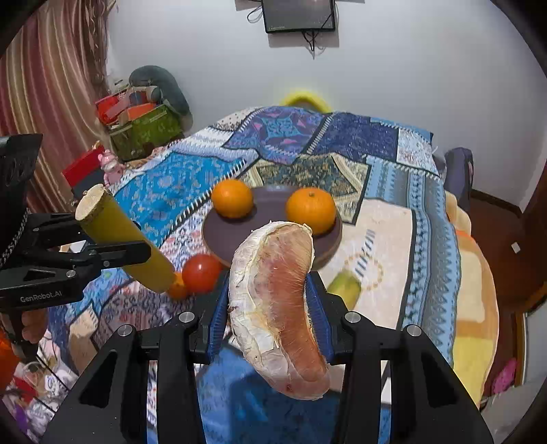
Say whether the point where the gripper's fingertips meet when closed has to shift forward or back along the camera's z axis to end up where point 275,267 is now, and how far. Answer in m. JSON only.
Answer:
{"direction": "back", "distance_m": 0.019}

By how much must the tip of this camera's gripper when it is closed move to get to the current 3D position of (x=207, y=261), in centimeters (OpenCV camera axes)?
(-6.6, 0.2, 9.3)

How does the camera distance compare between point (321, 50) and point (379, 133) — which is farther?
point (321, 50)

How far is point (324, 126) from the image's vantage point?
0.514 meters

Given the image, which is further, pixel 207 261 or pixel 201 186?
pixel 201 186

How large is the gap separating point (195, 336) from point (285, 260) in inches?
2.48

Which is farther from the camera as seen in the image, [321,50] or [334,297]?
[321,50]

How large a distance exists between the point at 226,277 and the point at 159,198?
0.330 meters

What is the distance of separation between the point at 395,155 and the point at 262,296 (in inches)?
17.86

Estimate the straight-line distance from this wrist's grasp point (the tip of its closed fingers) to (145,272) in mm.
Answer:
110

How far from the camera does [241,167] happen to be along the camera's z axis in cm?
41.8

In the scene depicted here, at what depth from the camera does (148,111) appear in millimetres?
1186

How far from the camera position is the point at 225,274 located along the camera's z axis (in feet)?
0.357

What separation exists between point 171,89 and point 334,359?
1694mm

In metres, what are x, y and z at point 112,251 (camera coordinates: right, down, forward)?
(-0.108, 0.018, 0.118)

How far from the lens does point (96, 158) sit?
749 millimetres

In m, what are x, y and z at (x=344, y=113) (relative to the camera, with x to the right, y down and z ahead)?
(0.232, -0.341, 0.543)

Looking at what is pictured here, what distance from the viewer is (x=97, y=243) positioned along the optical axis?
11.4cm

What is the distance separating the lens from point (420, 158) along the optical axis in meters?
0.366

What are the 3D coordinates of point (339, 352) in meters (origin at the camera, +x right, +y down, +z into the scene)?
(0.026, 0.044, 0.061)

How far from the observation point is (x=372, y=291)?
216 mm

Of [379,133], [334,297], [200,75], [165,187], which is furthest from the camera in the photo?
[200,75]

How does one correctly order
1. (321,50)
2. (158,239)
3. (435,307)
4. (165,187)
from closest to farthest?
1. (435,307)
2. (158,239)
3. (165,187)
4. (321,50)

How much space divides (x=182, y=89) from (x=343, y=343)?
1.771 meters

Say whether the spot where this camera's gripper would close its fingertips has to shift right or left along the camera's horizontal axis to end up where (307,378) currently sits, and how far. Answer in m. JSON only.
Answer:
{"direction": "right", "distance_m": 0.018}

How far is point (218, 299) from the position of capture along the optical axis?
0.089 m

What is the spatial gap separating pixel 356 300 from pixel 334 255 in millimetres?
68
